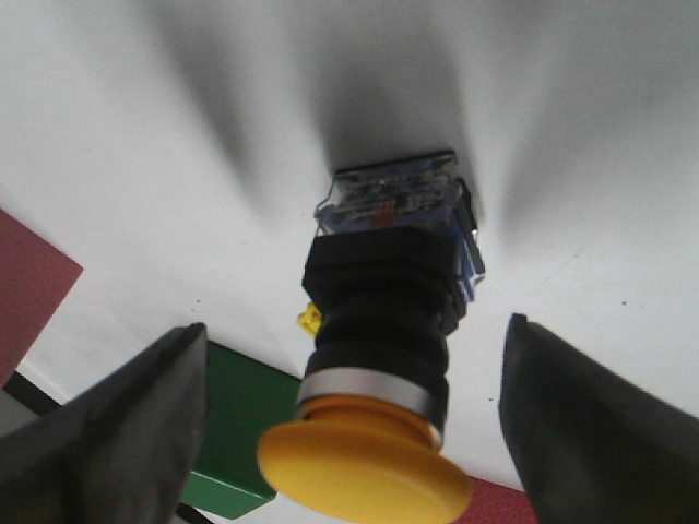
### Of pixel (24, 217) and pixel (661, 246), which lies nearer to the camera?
pixel (661, 246)

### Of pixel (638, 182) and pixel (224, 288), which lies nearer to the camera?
pixel (638, 182)

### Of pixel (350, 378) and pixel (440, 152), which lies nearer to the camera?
pixel (350, 378)

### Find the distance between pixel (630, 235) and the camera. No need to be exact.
around 13 cm

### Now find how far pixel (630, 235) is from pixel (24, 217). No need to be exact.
around 19 cm

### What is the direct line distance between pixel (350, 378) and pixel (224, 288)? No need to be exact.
around 11 cm

